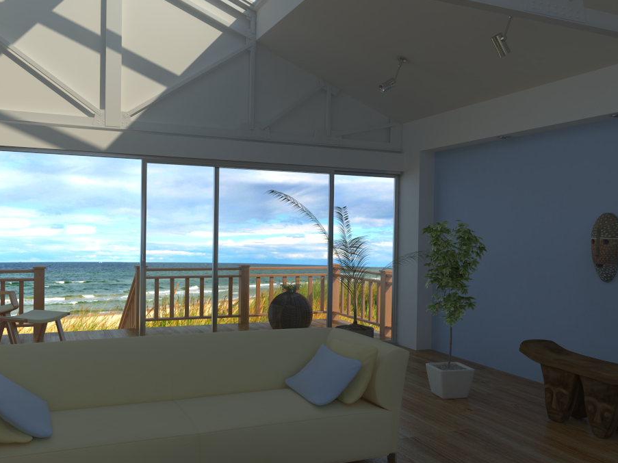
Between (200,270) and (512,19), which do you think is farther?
(200,270)

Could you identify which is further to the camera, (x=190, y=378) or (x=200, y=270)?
(x=200, y=270)

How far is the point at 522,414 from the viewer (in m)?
4.38

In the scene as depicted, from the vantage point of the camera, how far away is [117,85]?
5687 mm

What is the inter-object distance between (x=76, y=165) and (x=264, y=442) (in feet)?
32.9

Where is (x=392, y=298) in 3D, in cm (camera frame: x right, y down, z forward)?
(97, 78, 706)

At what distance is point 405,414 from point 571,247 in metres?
2.03

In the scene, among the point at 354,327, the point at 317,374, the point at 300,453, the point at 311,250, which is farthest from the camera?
the point at 311,250

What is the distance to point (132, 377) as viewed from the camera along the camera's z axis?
133 inches

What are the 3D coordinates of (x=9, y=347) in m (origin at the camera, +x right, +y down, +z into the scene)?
(-1.62, 0.63, 3.26)

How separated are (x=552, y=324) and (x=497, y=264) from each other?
0.84 m

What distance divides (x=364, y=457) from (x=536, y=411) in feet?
6.00

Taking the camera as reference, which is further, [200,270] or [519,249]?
[200,270]

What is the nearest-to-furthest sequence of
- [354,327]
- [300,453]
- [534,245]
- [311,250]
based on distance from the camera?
[300,453], [534,245], [354,327], [311,250]

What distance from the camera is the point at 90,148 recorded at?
556 centimetres

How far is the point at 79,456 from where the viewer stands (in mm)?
2647

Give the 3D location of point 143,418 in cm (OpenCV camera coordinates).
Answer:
(-82, 93, 299)

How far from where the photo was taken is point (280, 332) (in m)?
3.91

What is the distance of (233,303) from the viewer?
20.4 ft

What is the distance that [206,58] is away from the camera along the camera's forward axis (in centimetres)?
610

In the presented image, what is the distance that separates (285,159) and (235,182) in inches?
23.2

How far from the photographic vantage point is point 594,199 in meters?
4.85

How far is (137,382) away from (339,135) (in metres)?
4.01
